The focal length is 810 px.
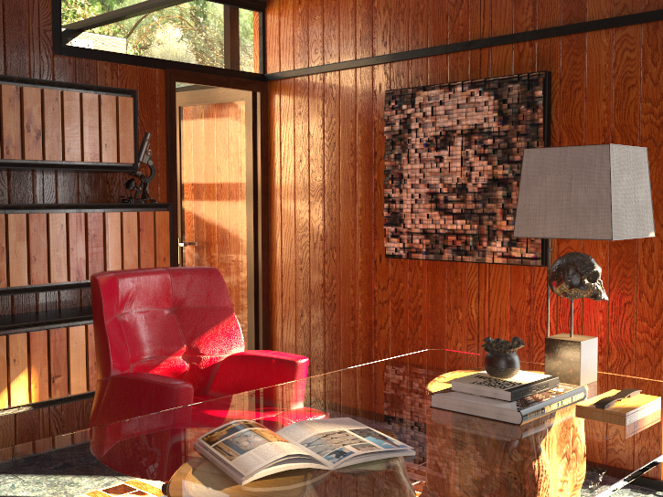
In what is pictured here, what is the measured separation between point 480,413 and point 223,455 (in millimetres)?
739

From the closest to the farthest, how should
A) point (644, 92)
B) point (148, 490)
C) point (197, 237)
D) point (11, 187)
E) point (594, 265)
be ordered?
point (148, 490) < point (594, 265) < point (644, 92) < point (11, 187) < point (197, 237)

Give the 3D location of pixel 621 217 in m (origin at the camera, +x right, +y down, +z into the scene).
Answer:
(0.84, -0.09, 2.37)

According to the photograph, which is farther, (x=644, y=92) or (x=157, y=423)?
(x=644, y=92)

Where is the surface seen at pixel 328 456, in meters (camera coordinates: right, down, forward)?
(-0.01, 0.46, 1.79)

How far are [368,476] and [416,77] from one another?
2824 mm

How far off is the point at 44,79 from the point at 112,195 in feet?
2.17

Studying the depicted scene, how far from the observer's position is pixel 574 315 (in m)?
3.63

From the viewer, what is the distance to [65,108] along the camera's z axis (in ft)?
11.7

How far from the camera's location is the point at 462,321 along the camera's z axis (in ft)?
13.2

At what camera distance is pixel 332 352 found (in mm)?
4626

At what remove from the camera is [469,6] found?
12.8 feet

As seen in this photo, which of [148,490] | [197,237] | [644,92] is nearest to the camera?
[148,490]

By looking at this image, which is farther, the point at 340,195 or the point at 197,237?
the point at 197,237

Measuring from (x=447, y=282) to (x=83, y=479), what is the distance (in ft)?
8.72

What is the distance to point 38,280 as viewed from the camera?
3.50m

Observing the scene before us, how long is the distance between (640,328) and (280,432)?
6.67 ft

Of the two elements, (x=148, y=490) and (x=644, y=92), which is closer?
(x=148, y=490)

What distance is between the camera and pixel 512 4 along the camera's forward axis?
3.76 meters

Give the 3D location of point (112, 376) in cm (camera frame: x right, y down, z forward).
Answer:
(-72, 42, 264)

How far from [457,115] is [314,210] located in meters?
1.12

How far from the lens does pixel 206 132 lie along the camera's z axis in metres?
5.11

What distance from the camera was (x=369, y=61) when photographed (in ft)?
14.2
